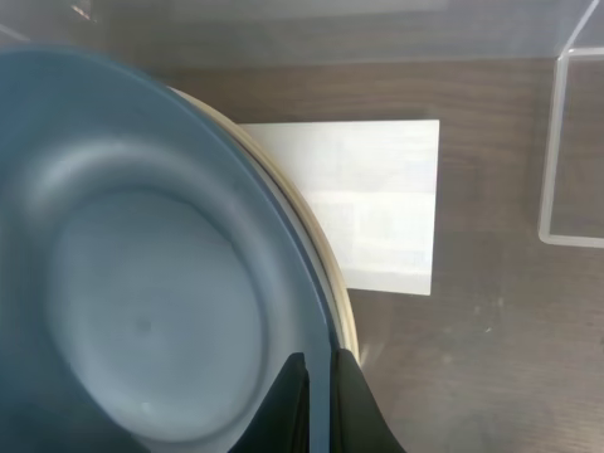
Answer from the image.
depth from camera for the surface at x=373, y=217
Roughly 17.4 cm
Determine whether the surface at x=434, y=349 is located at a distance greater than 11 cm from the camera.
Yes
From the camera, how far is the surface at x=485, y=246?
Roughly 16.4 cm
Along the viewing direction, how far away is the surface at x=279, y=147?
Roughly 18.2 cm
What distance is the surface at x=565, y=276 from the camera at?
Roughly 15.7 cm
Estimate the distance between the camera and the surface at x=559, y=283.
Roughly 15.8 cm
